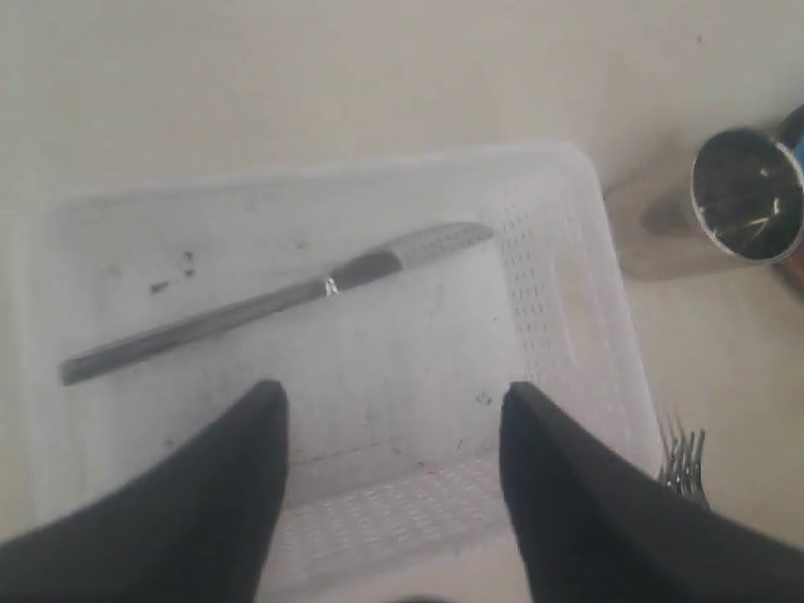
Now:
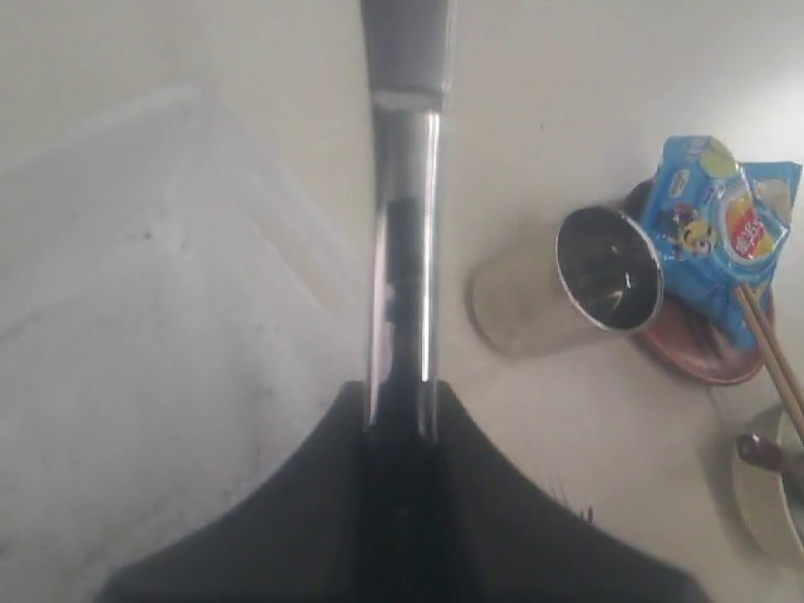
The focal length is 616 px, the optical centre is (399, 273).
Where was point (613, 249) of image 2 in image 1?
[763, 173]
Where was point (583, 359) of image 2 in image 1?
[716, 286]
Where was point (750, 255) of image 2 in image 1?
out of view
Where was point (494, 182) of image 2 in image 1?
[639, 96]
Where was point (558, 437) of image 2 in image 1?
[678, 360]
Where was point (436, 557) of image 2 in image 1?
on the gripper
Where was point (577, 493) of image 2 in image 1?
[691, 414]
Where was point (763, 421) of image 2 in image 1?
out of view
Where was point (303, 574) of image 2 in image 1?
on the gripper
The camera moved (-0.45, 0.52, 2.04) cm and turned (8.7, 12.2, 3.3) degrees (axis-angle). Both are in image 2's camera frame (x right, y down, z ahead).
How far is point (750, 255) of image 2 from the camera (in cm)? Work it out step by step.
Same point in image 1: out of view, so can't triangulate
Depth by eye ≈ 39.9 cm
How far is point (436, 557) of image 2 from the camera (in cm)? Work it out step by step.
Same point in image 1: it moves with the camera, so can't triangulate
Depth by eye ≈ 6.0 cm
